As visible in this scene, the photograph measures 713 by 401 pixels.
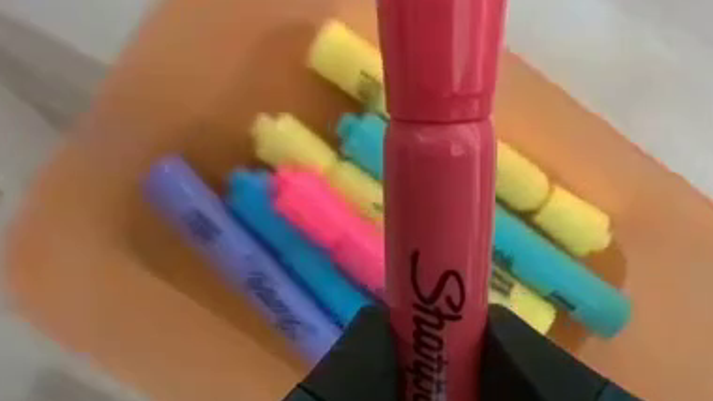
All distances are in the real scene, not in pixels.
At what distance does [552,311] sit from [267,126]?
4.78 inches

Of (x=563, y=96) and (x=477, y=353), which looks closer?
(x=477, y=353)

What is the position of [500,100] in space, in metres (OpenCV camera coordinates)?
(0.053, -0.037, 0.226)

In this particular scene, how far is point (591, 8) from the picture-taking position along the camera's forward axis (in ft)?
0.746

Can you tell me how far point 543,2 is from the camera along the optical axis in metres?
0.227

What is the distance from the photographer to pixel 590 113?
227 mm

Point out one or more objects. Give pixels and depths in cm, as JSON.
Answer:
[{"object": "orange tray", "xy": [111, 184], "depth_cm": 22.1}, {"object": "pink marker", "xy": [434, 147], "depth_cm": 9.1}]

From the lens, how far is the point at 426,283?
9.2cm

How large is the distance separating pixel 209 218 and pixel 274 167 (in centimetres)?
2.9

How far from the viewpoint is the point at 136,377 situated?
22.1 centimetres

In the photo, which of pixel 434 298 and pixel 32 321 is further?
pixel 32 321

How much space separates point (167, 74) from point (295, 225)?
71mm

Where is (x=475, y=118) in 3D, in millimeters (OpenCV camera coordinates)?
(18, -12, 92)

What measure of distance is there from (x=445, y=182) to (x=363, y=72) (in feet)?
0.413

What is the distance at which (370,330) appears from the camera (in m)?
0.092

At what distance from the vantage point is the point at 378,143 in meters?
0.209

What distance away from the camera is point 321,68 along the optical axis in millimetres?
212
